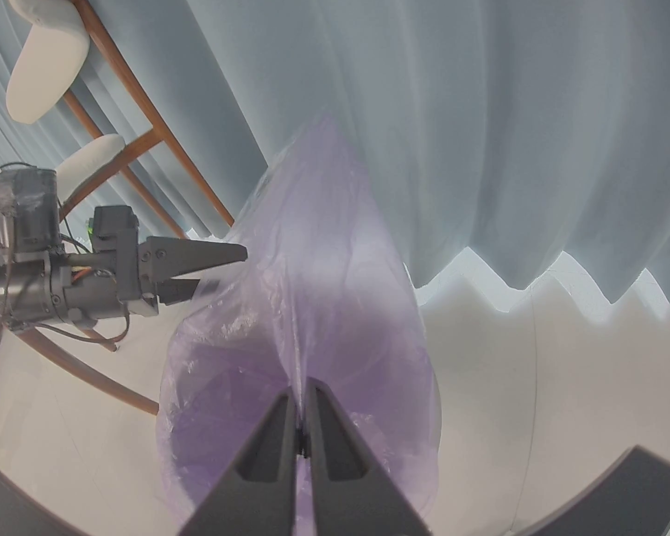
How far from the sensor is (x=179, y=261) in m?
0.14

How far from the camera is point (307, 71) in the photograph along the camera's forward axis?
250 mm

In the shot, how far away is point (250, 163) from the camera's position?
410mm

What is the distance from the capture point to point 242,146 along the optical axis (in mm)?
381

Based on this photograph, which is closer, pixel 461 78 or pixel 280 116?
pixel 461 78

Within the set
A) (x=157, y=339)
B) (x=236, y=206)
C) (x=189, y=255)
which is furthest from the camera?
(x=157, y=339)

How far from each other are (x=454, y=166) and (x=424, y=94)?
11.4cm

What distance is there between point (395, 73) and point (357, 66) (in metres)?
0.07

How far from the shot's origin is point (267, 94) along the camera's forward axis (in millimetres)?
253

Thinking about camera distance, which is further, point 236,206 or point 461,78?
point 236,206

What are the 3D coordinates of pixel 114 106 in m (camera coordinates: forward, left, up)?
(0.330, 0.472, 0.358)

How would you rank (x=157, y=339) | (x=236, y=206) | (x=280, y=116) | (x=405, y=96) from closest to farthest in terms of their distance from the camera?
1. (x=405, y=96)
2. (x=280, y=116)
3. (x=236, y=206)
4. (x=157, y=339)

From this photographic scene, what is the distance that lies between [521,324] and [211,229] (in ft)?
2.55

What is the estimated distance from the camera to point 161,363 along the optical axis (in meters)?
0.52

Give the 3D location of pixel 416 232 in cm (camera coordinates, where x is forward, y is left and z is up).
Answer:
(33.5, -11.7, 4.9)

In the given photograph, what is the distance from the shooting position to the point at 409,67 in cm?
16.8

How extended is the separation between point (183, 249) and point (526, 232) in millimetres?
404

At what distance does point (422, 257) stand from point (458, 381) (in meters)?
0.20

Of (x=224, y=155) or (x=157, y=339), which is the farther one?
(x=157, y=339)

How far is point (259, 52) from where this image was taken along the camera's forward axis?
21.3 centimetres

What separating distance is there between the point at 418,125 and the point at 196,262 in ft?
0.76

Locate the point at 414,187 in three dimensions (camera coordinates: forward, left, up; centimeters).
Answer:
(28.0, -9.8, 9.6)

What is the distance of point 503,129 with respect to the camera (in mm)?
242
